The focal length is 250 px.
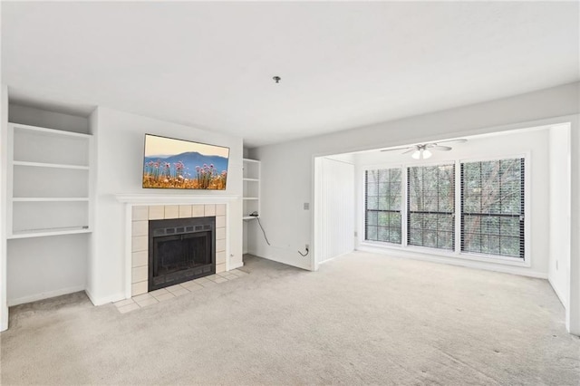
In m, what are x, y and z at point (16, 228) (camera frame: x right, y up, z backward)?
(-3.29, -0.43, -3.07)

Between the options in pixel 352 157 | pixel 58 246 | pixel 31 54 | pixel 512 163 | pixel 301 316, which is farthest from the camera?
pixel 352 157

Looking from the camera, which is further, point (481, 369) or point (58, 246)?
point (58, 246)

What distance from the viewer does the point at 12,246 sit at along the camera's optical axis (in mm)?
3088

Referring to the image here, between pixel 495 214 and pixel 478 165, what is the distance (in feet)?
3.07

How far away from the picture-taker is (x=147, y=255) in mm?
3543

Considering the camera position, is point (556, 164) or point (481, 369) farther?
point (556, 164)

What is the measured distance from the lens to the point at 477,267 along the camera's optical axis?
4.63m

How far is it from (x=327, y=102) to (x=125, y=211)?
9.66ft

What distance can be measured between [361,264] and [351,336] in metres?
2.68

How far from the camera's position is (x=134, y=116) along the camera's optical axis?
3.46 metres

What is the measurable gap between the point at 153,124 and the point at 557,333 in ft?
17.2

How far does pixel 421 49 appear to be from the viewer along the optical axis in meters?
1.88

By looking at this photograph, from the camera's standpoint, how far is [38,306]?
303 centimetres

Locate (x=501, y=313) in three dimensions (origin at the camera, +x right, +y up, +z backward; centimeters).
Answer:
(240, -136, -289)

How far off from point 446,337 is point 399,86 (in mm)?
2456

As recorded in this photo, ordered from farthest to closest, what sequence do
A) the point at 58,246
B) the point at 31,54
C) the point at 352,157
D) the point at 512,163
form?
the point at 352,157, the point at 512,163, the point at 58,246, the point at 31,54

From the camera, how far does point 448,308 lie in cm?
301

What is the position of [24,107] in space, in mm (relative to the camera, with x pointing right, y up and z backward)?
(-3282, 1060, -3152)

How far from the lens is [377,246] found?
5.92 metres

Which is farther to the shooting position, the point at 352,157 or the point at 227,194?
the point at 352,157

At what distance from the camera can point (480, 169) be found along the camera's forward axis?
473 centimetres

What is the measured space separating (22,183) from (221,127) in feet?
8.39
